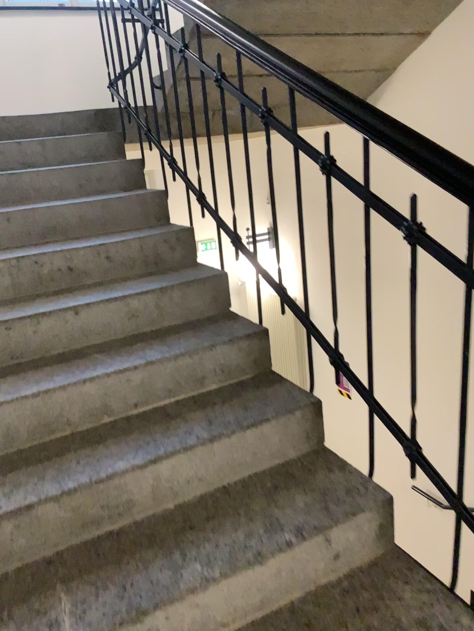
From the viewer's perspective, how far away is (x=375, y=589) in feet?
4.14

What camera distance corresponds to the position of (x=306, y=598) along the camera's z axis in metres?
1.26

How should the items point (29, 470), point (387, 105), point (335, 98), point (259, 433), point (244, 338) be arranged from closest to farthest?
point (335, 98) → point (29, 470) → point (259, 433) → point (244, 338) → point (387, 105)

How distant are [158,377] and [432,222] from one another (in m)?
2.48

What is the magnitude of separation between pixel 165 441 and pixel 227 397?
0.31 metres

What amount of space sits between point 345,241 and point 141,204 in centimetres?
255

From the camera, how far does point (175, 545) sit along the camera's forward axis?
1258mm

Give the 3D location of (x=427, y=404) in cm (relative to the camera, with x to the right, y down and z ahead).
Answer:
(148, 74, 410)

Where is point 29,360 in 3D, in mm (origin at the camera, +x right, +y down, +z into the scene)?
(-675, 168, 1731)

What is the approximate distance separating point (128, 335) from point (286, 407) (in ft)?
2.14

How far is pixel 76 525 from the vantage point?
1.30 metres

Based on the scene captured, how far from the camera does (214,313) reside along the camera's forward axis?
2018mm

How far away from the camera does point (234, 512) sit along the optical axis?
1352 millimetres

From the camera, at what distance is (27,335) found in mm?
1725

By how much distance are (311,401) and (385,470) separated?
3256 mm

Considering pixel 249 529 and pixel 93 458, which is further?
pixel 93 458

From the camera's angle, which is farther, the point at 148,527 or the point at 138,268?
the point at 138,268

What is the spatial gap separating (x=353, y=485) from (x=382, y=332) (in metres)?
3.05

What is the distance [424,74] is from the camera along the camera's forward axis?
3.29 meters

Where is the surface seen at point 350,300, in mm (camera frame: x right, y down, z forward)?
(1003, -69, 4625)

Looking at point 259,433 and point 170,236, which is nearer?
point 259,433

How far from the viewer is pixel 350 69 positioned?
334 centimetres

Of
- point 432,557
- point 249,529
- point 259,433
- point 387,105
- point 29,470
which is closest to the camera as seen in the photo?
point 249,529
